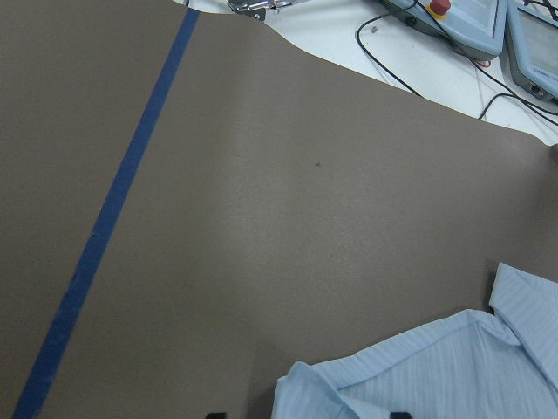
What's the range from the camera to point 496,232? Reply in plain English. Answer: That's 0.324m.
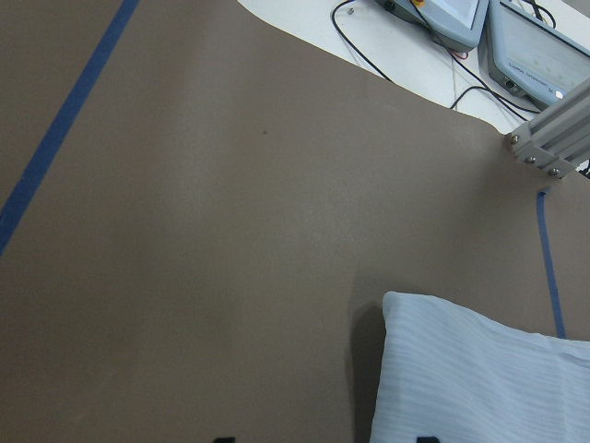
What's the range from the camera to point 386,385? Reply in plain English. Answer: That's 0.243m.
